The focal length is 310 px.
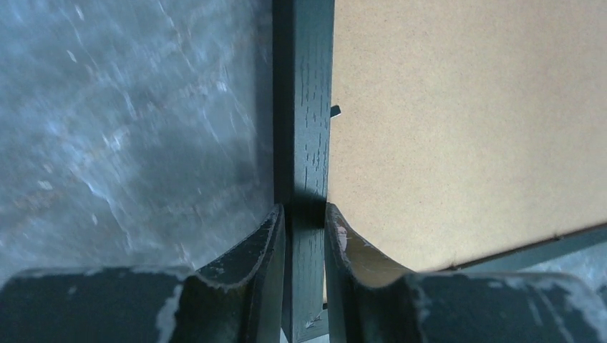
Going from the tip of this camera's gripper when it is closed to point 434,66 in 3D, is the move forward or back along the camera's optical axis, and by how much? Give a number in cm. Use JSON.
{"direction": "forward", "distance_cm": 2.1}

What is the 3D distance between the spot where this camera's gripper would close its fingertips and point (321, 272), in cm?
4.0

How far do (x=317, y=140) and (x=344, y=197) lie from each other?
0.040m

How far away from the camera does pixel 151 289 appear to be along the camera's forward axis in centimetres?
3.3

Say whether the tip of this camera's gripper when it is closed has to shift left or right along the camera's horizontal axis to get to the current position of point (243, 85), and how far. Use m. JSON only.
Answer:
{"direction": "left", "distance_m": 0.027}

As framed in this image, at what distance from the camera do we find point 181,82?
130 mm

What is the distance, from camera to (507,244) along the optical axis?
0.243 meters

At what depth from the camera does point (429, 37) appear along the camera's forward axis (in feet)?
0.534

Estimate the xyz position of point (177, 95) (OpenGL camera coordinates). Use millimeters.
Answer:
(-55, 33, -130)

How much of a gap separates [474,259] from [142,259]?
22.4 centimetres

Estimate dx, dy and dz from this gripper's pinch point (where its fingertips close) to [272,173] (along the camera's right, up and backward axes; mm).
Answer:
(-16, 18, -8)

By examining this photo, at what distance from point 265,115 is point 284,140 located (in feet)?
0.057

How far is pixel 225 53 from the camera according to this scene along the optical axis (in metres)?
0.133

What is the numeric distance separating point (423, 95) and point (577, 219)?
0.217 meters

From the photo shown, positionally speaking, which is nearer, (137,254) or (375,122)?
(137,254)

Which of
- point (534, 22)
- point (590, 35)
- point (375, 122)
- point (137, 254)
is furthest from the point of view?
point (590, 35)

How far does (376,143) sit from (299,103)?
5.5cm

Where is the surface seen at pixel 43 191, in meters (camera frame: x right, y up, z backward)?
(-0.104, -0.007, -0.120)

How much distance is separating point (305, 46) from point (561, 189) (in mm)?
253

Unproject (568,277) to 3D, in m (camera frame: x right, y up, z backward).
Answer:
(0.029, -0.012, -0.034)

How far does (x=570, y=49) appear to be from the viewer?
213mm

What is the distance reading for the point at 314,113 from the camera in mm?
136

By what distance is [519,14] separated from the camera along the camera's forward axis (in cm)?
18.5

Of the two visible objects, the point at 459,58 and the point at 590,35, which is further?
the point at 590,35

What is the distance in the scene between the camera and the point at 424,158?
0.611 ft

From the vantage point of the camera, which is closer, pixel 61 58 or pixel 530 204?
pixel 61 58

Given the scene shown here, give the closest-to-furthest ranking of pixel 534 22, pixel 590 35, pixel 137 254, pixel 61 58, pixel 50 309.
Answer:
1. pixel 50 309
2. pixel 61 58
3. pixel 137 254
4. pixel 534 22
5. pixel 590 35
